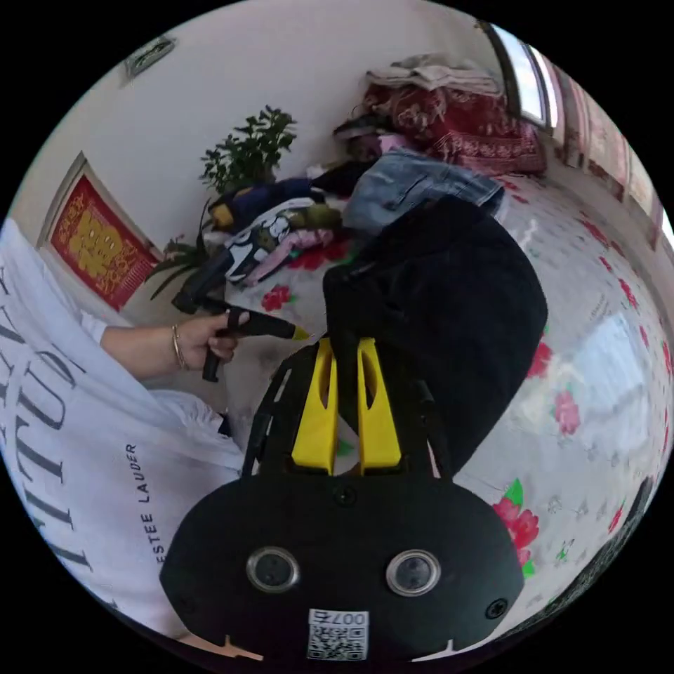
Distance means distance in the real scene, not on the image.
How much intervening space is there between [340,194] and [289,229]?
42.2 centimetres

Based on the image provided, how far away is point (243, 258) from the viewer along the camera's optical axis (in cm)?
43.0

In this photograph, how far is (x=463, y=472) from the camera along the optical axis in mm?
204

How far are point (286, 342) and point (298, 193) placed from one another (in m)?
0.375

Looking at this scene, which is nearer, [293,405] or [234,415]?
[293,405]

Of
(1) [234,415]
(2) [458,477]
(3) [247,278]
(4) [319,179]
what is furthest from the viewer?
(4) [319,179]

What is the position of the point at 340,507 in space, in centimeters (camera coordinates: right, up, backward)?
(0.0, -4.3, -4.1)

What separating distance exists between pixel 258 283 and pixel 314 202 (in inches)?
10.56

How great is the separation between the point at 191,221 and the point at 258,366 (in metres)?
0.999

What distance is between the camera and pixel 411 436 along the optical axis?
65mm

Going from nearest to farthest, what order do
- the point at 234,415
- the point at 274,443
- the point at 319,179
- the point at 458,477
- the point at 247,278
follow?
the point at 274,443 → the point at 458,477 → the point at 234,415 → the point at 247,278 → the point at 319,179

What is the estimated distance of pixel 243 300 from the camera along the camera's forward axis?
492 mm

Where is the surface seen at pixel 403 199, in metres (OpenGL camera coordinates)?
(0.129, 0.287, -0.322)

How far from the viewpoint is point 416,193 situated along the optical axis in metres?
0.305

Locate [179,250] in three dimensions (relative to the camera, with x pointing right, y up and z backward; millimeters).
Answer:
(-873, 507, -803)

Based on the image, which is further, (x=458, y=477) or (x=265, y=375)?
(x=265, y=375)

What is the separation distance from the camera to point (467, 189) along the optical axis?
9.90 inches

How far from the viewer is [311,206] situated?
1.421 ft

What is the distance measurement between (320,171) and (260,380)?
1031 mm

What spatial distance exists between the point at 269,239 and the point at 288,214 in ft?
0.258

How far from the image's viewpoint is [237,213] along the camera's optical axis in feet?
1.175

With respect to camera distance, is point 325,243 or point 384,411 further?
point 325,243

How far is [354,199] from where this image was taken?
0.388m
